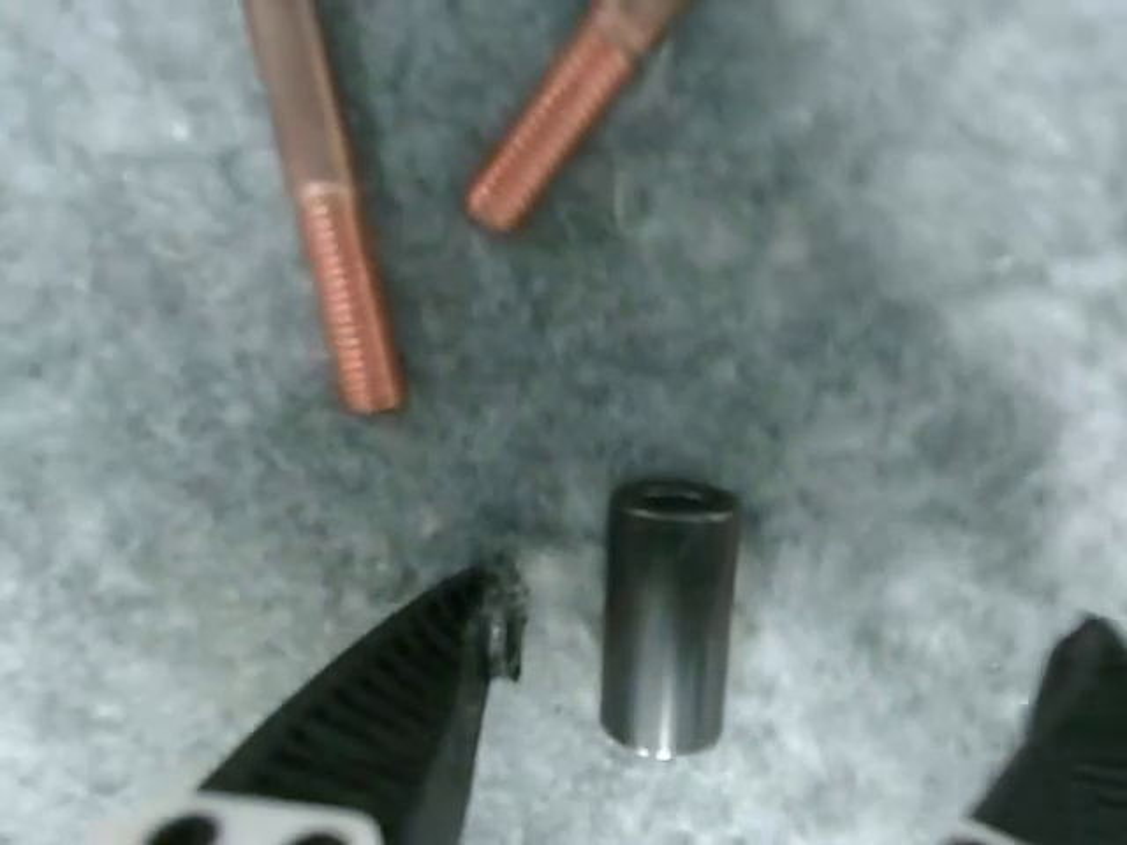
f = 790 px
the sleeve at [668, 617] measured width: 18 millimetres.
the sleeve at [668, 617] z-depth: 107 millimetres.
